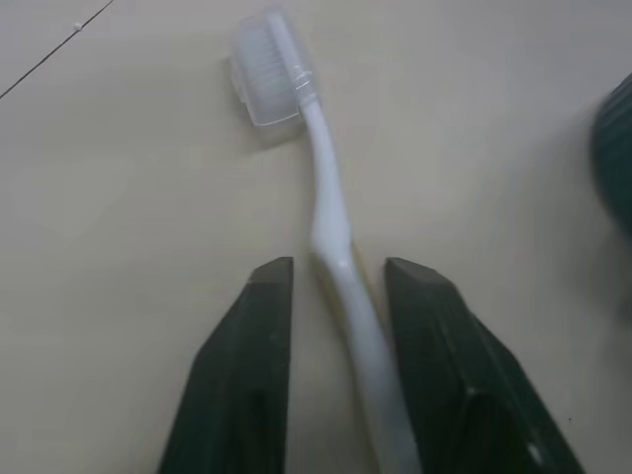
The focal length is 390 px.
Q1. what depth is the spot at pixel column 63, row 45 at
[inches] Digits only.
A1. 6.3

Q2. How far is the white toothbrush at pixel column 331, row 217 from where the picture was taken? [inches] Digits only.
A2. 4.0

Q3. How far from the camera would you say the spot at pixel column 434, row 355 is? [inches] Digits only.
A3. 2.6

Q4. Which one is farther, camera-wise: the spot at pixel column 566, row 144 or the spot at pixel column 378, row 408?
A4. spot at pixel column 566, row 144

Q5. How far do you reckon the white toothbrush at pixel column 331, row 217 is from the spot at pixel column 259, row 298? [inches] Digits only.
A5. 1.4

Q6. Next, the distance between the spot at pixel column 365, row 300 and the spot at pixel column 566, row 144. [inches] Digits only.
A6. 3.6

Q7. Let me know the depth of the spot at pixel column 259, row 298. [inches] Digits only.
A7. 2.9

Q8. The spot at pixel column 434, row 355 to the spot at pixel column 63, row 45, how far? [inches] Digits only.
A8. 7.3

